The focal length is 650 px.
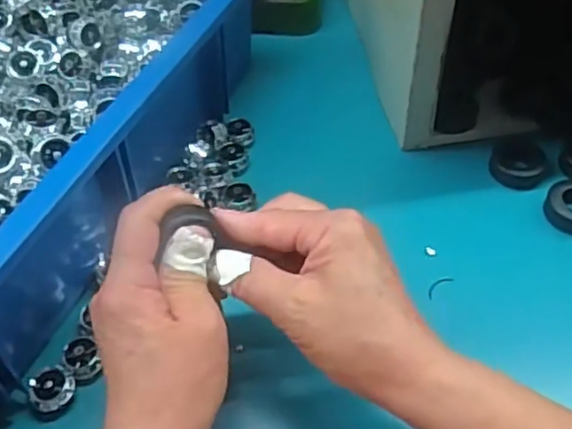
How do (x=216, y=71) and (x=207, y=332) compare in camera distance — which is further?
(x=216, y=71)

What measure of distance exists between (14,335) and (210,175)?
6.55 inches

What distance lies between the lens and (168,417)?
0.290m

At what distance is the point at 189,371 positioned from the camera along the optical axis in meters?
0.295

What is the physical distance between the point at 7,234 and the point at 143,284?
7.3 cm

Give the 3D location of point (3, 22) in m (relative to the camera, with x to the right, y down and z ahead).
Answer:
(-0.214, -0.145, 0.472)

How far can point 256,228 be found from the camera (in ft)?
1.079

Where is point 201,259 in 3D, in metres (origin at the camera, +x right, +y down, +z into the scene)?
(-0.042, 0.022, 0.322)

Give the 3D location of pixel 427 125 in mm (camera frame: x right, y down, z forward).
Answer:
(103, -66, 476)

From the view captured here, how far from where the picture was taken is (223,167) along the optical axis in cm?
47.2

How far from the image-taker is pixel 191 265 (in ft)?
1.053

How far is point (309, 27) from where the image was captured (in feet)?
1.941

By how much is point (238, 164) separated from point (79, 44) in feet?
0.487

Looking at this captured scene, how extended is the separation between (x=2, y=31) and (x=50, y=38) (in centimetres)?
4.0

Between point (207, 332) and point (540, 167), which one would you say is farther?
point (540, 167)

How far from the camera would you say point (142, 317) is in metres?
0.296

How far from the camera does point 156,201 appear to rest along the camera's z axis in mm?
326

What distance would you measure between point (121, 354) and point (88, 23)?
0.278m

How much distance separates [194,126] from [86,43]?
0.332ft

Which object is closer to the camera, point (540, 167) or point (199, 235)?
point (199, 235)

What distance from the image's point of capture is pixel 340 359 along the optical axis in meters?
0.293
